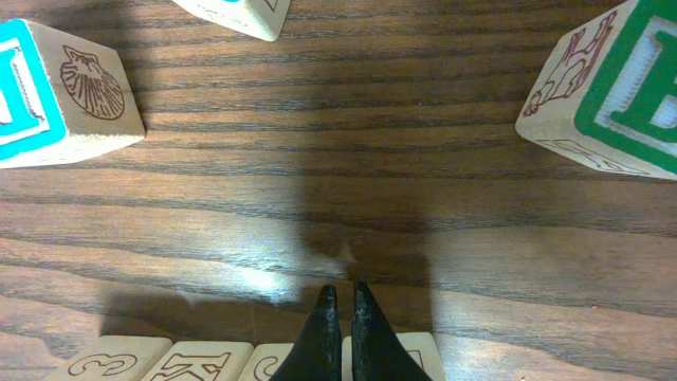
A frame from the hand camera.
Q1. Does aligning the hand with the cube seen at (598, 115) involve moving right? True or false?
A1. True.

Q2. For the gripper to line up with the cube seen at (598, 115), what vertical move in the end effector's frame is needed? A rough figure will do. Write numbers in words.
A2. Six centimetres up.

